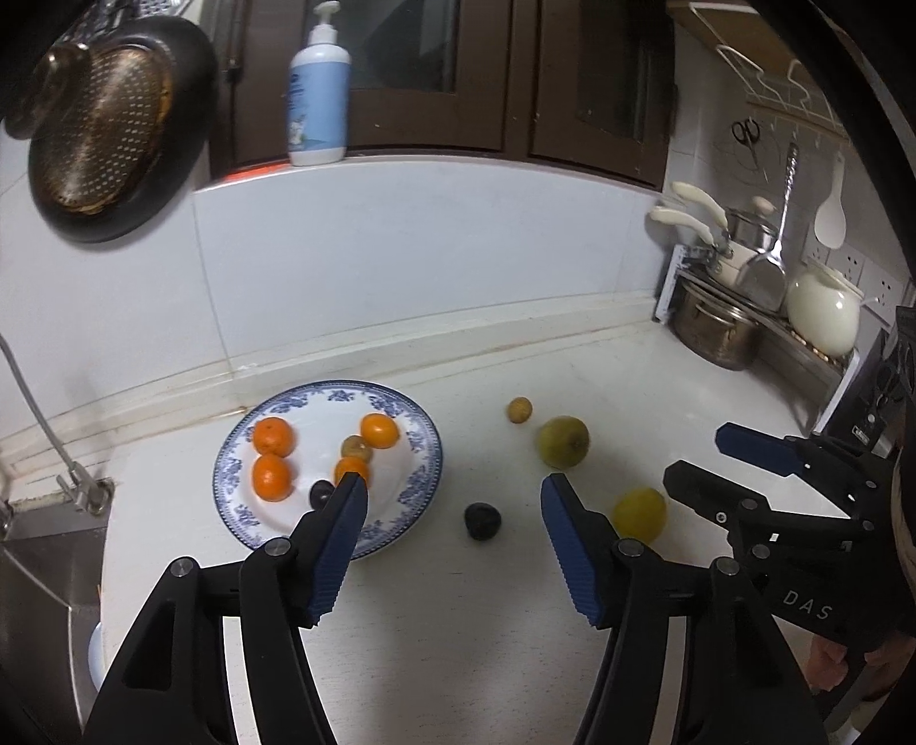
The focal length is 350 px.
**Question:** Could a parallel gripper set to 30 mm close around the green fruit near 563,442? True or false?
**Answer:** false

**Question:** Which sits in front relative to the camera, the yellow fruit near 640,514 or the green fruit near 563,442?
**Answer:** The yellow fruit is the nearer one.

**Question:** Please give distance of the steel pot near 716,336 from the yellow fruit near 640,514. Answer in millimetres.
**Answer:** My estimate is 429 mm.

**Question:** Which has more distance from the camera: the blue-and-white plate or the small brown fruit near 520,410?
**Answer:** Looks like the small brown fruit.

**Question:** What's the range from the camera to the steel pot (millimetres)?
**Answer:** 469 mm, roughly.

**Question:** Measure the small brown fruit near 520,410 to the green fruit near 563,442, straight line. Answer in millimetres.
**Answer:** ~70 mm

